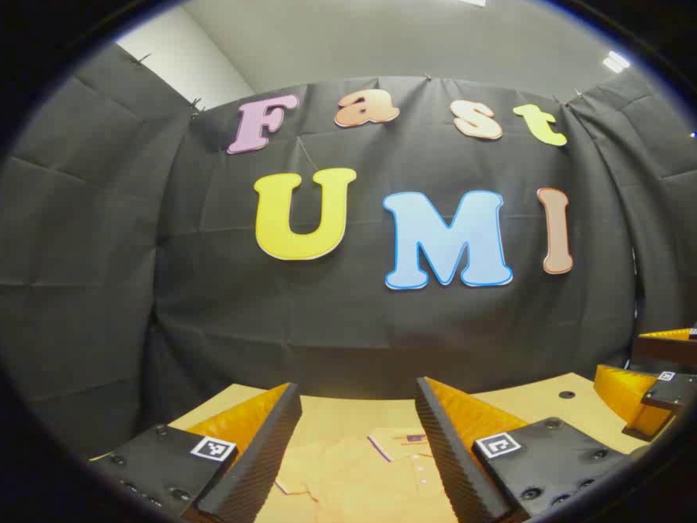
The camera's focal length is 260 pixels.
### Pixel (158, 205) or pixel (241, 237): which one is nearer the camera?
pixel (241, 237)

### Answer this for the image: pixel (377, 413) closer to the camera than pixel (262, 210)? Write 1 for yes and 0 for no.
1

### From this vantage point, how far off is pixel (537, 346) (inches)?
24.3

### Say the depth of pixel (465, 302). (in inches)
26.3

